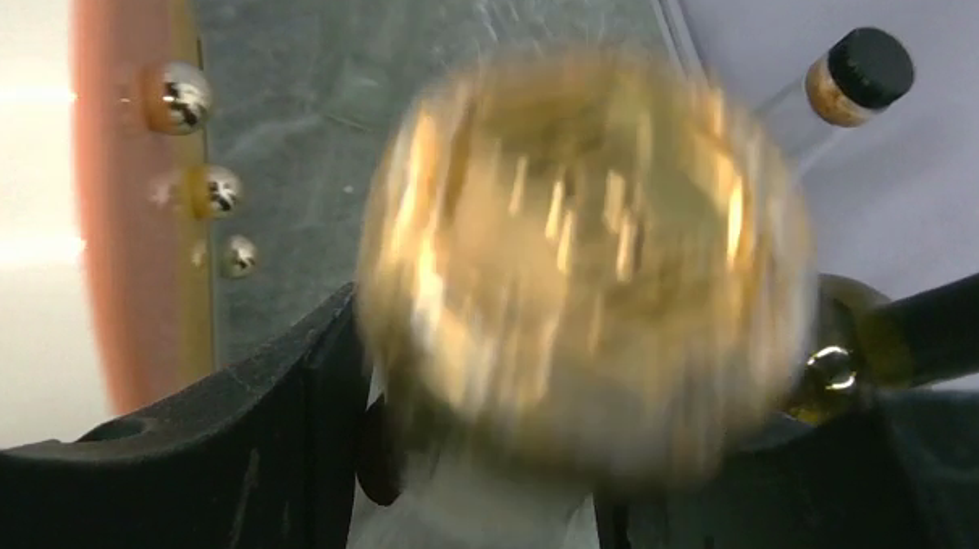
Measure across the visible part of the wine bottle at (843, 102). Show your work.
True size ≈ 2.7 cm
Edge pixels: (813, 64), (861, 125)
Apparent size = √((861 − 813)² + (125 − 64)²) = 78 px
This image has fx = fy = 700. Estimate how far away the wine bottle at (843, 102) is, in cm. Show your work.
Depth = focal length × true size ÷ apparent size = 700 × 2.7 ÷ 78 = 24.2 cm
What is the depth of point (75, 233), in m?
0.157
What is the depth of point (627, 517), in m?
0.096
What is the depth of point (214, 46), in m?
0.452
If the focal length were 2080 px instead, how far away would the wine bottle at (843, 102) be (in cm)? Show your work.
Depth = focal length × true size ÷ apparent size = 2080 × 2.7 ÷ 78 = 72.0 cm
